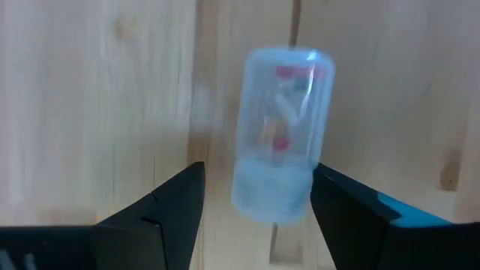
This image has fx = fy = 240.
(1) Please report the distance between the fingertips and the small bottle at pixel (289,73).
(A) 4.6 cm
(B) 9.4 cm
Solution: (A) 4.6 cm
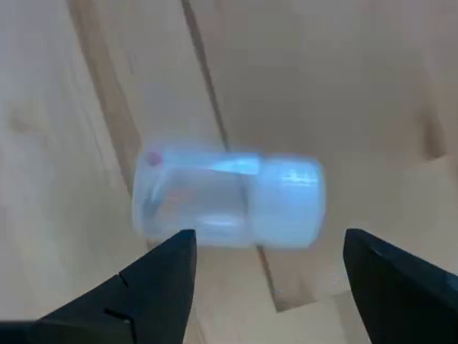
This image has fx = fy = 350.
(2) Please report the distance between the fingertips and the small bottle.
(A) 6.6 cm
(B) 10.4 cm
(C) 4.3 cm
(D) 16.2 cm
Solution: (C) 4.3 cm
